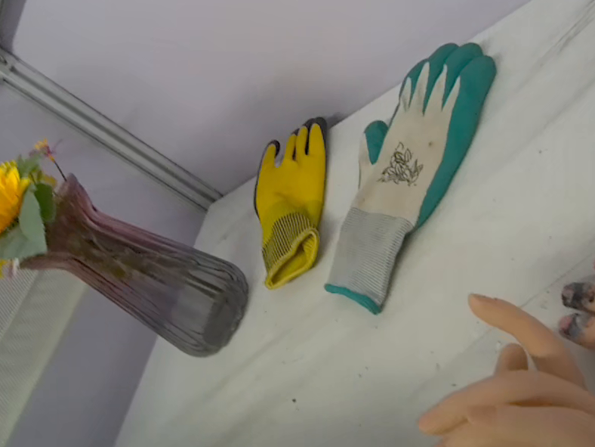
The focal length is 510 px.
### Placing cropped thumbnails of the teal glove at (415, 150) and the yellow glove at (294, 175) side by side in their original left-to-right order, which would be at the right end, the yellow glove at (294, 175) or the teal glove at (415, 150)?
The teal glove.

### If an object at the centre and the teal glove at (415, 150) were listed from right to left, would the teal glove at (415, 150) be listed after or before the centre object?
Before.

